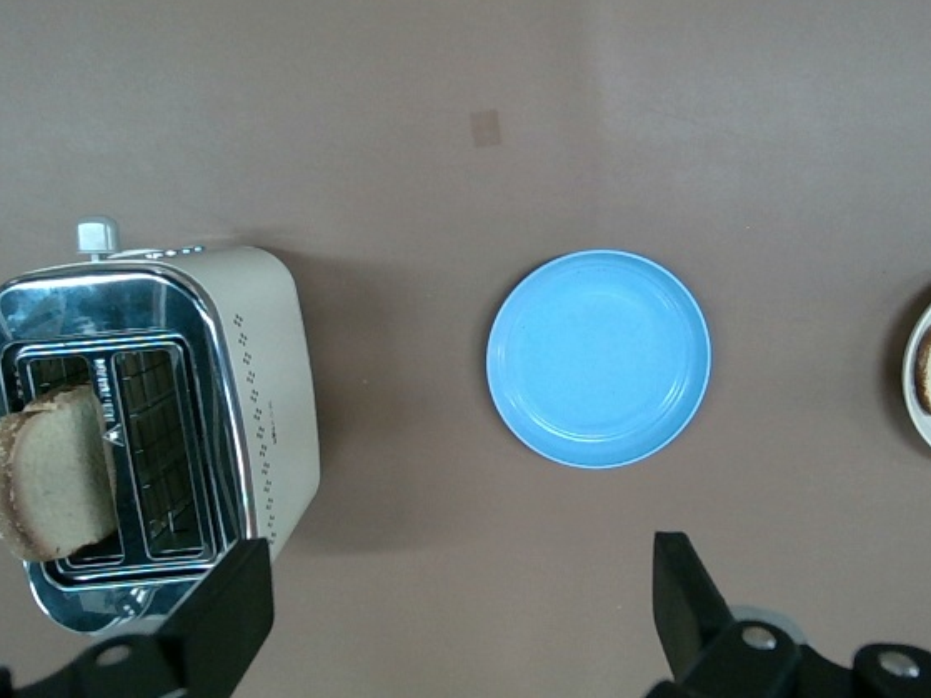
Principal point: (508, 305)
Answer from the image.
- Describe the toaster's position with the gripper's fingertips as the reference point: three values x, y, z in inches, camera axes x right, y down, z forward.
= [-7.4, -1.6, 9.1]
